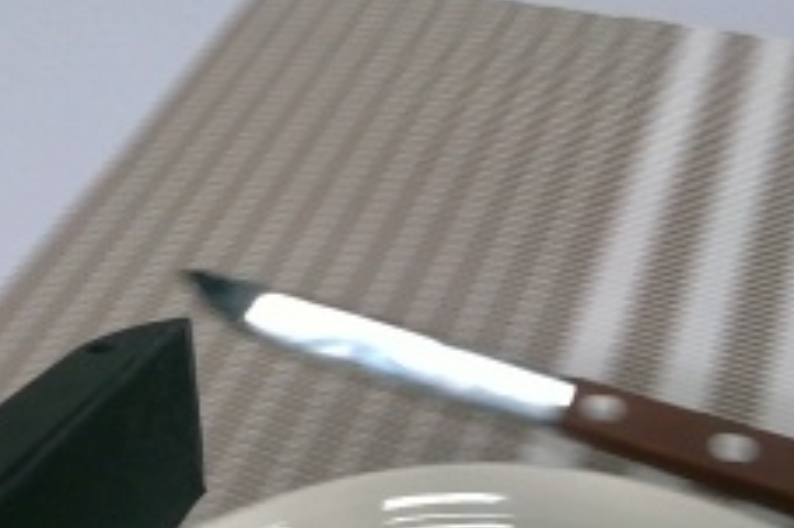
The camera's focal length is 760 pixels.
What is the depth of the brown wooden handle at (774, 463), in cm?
15.2
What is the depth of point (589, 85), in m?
0.227
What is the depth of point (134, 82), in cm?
25.0
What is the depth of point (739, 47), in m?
0.230
